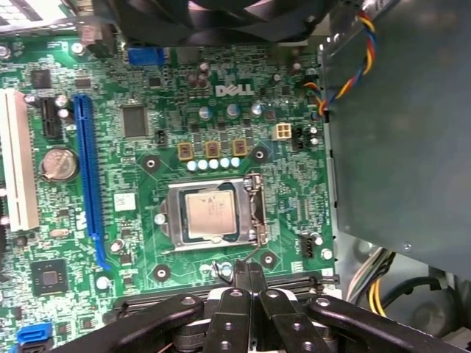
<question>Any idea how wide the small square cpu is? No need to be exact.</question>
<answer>3 centimeters.</answer>
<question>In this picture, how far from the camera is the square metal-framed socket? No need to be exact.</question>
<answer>20 centimeters.</answer>
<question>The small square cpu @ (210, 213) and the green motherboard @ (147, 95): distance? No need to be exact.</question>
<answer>9 centimeters.</answer>
